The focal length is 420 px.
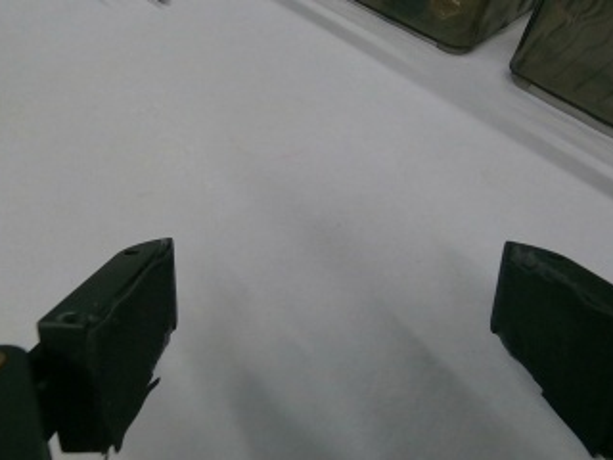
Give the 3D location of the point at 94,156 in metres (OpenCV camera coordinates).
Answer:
(-0.085, -0.030, 0.164)

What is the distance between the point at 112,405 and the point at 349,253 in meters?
0.088

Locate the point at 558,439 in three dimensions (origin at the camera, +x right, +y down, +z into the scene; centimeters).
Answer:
(6.3, 5.2, 10.5)

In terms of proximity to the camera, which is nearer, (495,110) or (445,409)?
(445,409)

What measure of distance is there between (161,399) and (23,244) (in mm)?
77

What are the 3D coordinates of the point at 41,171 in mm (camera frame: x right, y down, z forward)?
(-105, -23, 160)

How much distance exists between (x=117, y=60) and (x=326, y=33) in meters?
0.106

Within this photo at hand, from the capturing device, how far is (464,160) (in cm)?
16.2

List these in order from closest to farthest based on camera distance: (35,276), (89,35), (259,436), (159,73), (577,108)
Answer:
(259,436) < (35,276) < (577,108) < (159,73) < (89,35)

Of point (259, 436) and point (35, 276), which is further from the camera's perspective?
point (35, 276)

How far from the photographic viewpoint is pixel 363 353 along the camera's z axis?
118 mm

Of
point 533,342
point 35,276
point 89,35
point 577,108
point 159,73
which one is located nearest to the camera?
point 533,342

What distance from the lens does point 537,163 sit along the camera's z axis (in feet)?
0.525

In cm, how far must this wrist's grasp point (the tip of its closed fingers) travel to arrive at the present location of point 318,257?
2.4

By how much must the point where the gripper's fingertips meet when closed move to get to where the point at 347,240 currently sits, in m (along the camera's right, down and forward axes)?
(0.009, -0.003, 0.028)

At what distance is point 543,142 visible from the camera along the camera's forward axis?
0.548 ft

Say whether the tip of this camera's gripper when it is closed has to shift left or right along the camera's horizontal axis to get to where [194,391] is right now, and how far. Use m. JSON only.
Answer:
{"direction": "left", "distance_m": 0.036}

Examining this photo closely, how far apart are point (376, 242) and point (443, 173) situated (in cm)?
4.2

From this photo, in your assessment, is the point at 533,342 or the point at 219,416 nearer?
the point at 533,342

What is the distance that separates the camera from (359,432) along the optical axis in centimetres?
10.6

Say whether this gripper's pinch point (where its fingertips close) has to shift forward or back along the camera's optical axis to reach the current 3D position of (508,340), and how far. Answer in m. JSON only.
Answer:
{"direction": "back", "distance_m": 0.023}

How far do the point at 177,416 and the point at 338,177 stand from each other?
0.315 feet

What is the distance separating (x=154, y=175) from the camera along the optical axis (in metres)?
0.158

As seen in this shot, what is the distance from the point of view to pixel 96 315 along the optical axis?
61 millimetres

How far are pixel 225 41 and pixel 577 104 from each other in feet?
0.536

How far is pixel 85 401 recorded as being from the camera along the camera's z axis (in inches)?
2.39

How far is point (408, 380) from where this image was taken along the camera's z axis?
11.4cm
